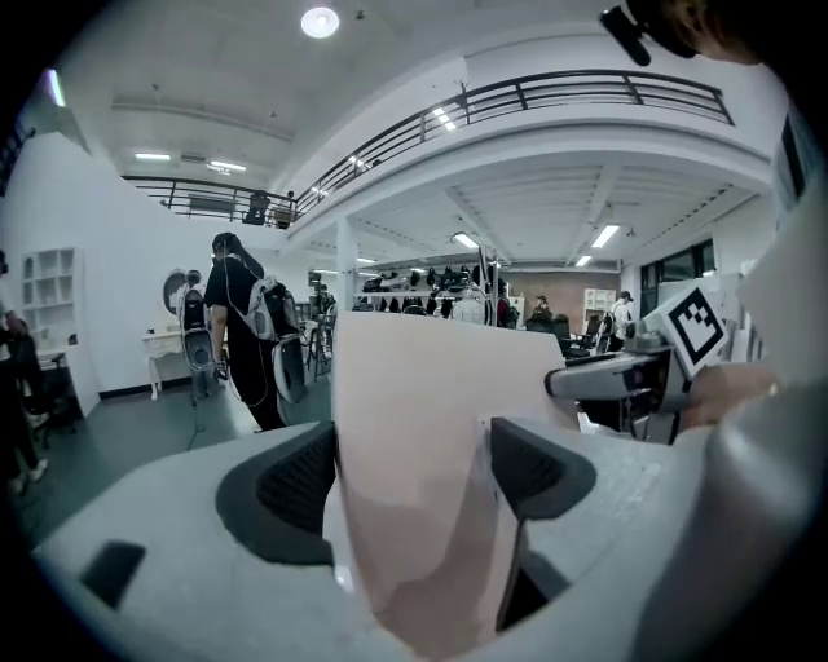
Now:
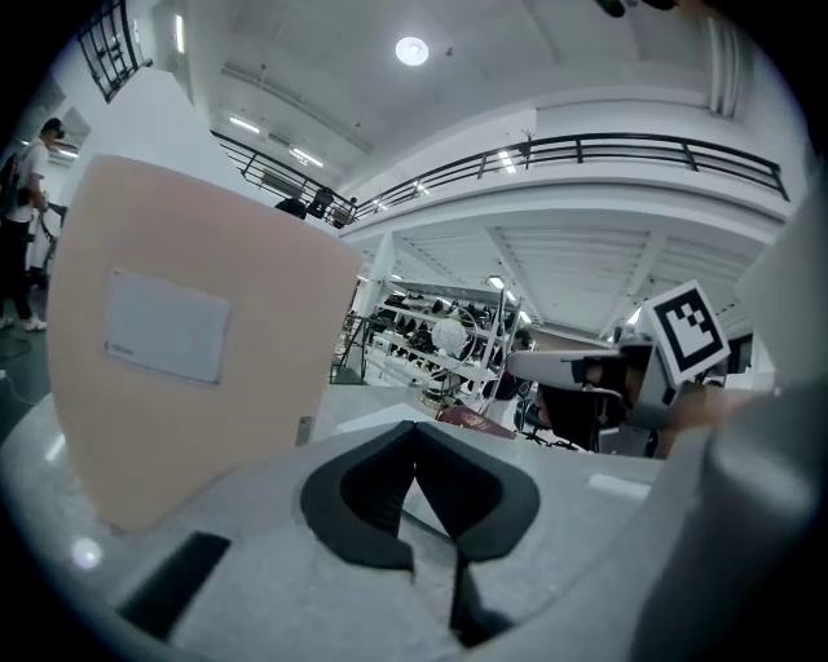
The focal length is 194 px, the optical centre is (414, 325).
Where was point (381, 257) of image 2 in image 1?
[343, 247]
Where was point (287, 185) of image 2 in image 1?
[218, 202]
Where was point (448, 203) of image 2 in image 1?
[395, 174]
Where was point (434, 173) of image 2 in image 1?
[370, 145]
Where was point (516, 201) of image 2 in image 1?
[470, 157]
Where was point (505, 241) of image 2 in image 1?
[462, 197]
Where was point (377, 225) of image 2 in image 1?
[326, 214]
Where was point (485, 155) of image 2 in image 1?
[422, 115]
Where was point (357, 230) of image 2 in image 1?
[306, 225]
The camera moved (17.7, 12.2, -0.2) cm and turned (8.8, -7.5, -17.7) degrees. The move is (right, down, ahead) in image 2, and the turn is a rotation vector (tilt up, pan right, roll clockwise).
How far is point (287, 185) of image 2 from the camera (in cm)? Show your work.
In image 1: (218, 202)
Lens distortion: too large to triangulate
Estimated depth ≈ 368.9 cm
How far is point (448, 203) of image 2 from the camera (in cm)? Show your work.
In image 1: (395, 174)
Lens distortion: too large to triangulate
Estimated depth ≈ 236.5 cm
